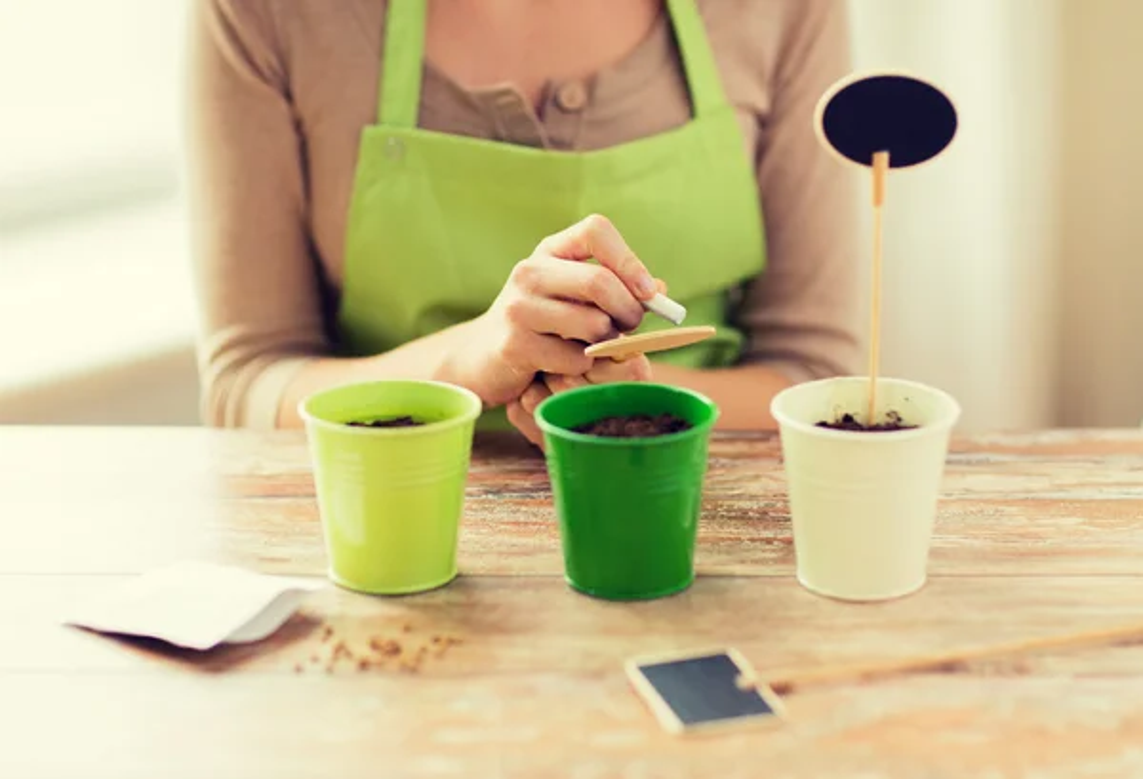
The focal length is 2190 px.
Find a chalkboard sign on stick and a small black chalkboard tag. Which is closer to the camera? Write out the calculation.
Chalkboard sign on stick: at (882, 145), depth: about 101.9 cm
Small black chalkboard tag: at (703, 692), depth: about 89.5 cm
Comparison: 89.5 < 101.9
Answer: small black chalkboard tag
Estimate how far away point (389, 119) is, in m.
1.345
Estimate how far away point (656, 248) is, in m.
1.375
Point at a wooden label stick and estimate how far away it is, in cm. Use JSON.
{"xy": [877, 277], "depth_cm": 100.0}
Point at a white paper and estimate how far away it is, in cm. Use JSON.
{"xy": [195, 606], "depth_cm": 97.4}
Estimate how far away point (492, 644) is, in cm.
94.4
